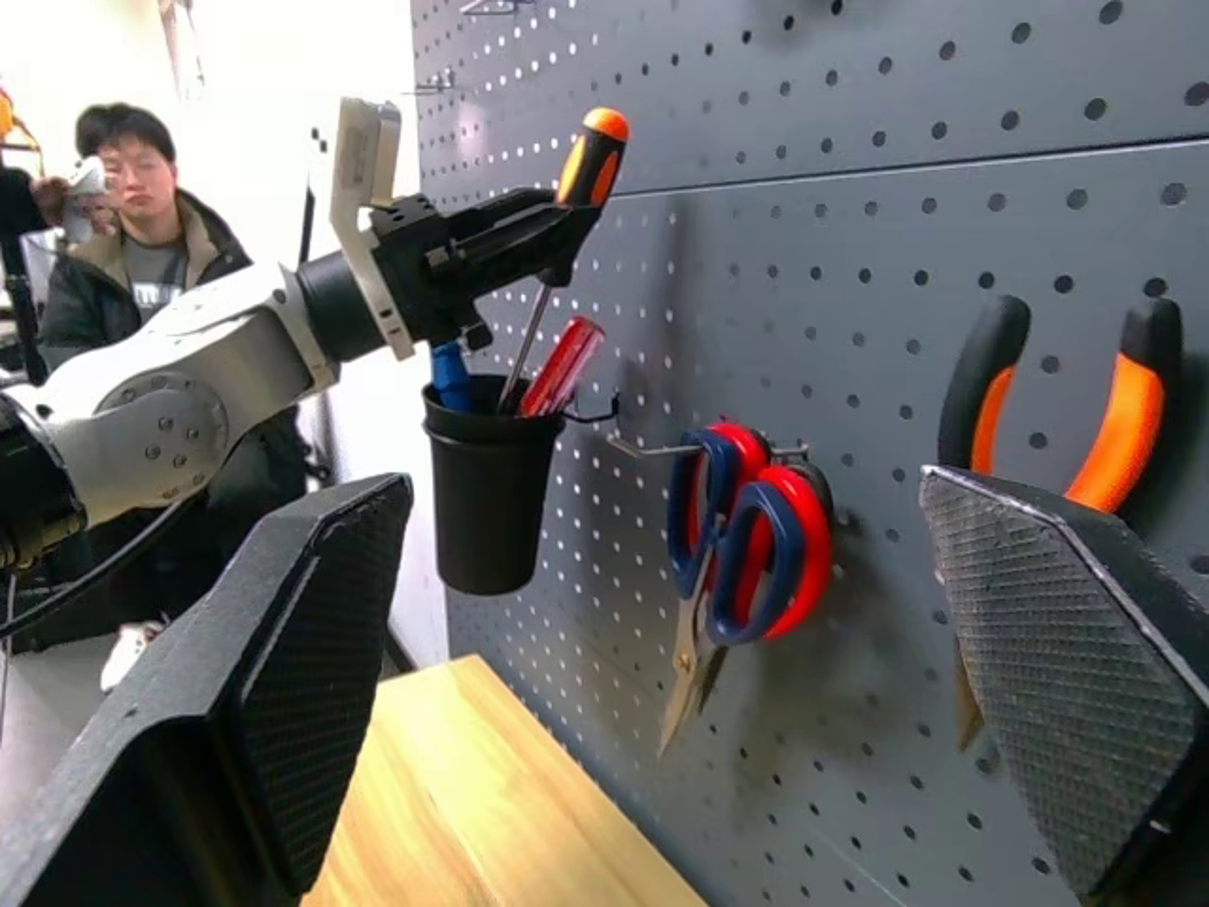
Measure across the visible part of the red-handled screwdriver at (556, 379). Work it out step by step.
Real span ≈ 6.0 cm
Endpoints: (533, 417), (592, 324)
Span in the image = √((592 − 533)² + (417 − 324)²) = 110 px
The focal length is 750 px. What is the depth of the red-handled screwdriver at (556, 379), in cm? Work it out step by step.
Depth = focal length × real span / span in the image = 750 × 6.0 / 110 = 40.9 cm
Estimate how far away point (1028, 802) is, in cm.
8.1
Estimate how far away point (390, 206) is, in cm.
32.3
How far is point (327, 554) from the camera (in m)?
0.074
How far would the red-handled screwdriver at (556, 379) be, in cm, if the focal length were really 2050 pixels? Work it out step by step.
Depth = focal length × real span / span in the image = 2050 × 6.0 / 110 = 111.8 cm
